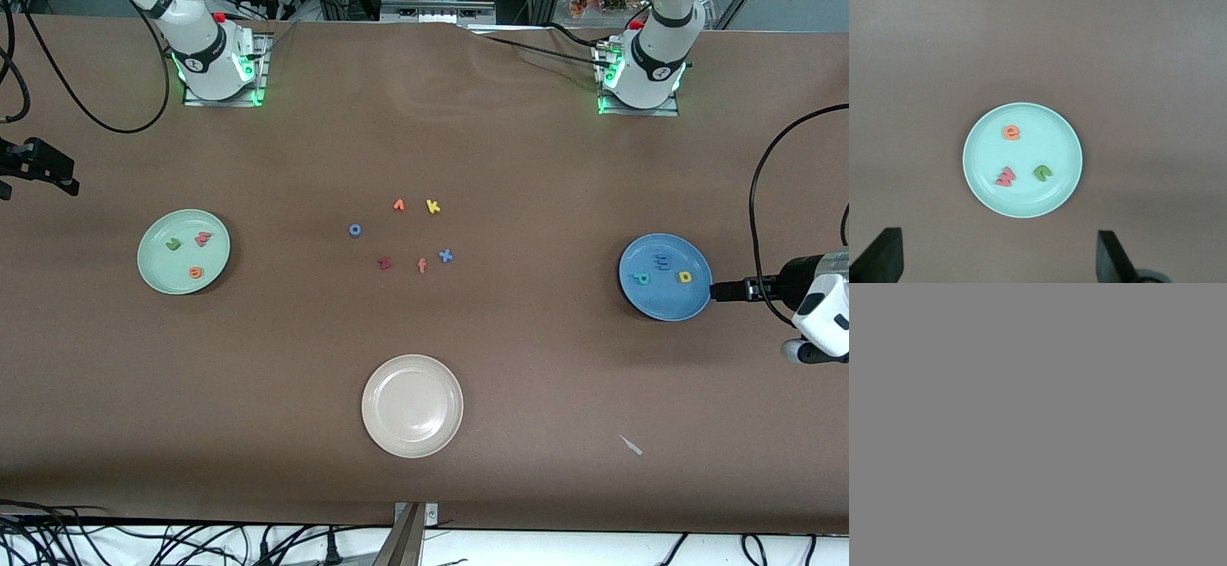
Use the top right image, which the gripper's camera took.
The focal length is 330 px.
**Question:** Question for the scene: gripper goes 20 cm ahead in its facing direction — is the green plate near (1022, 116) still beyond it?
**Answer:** Yes.

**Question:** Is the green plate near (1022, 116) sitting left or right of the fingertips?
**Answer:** Right, I think.

